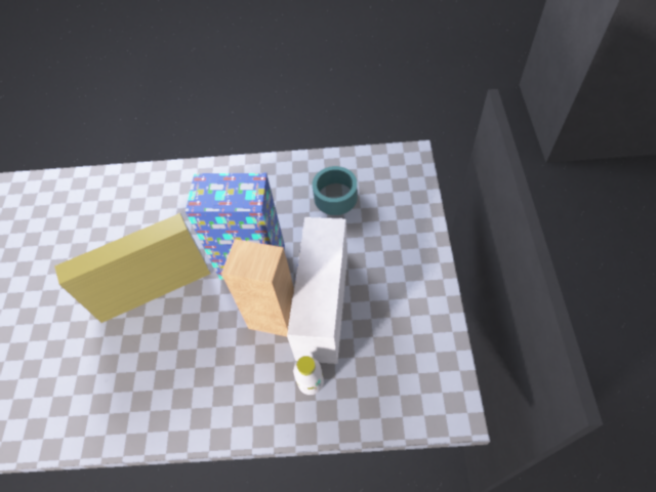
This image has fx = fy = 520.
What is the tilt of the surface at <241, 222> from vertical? about 0°
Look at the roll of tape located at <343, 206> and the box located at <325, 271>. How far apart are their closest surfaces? about 90 millimetres
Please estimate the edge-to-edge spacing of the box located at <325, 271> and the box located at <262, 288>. about 8 millimetres
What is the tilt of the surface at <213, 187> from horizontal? about 0°
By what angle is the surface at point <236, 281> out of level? about 89°
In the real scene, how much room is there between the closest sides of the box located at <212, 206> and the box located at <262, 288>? about 42 millimetres
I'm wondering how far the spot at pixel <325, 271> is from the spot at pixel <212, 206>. about 217 millimetres
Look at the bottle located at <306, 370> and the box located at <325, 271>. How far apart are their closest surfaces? about 13 millimetres
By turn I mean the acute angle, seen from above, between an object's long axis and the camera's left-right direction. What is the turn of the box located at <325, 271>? about 84°
